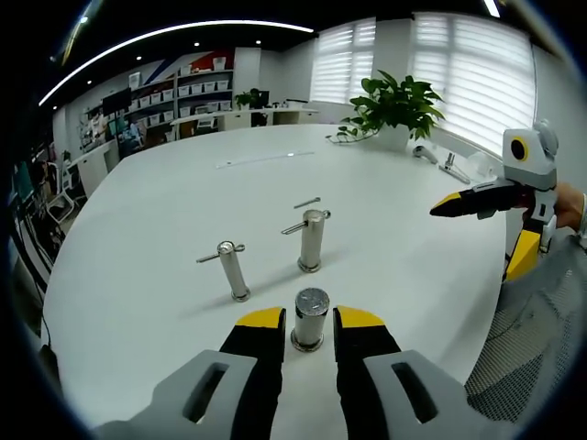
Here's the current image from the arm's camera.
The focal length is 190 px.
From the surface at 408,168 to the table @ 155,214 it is 69.2 centimetres.
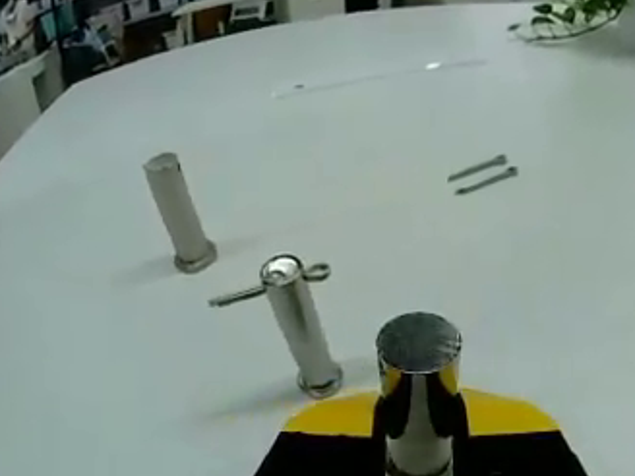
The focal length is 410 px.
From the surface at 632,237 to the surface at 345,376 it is 18.2 centimetres.
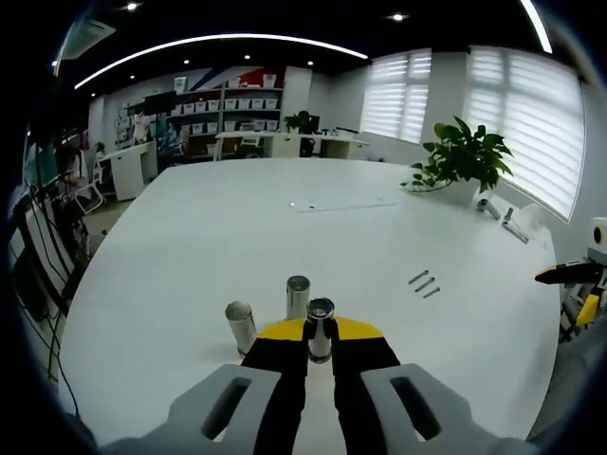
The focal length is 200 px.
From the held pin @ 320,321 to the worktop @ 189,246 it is 27.5 centimetres.
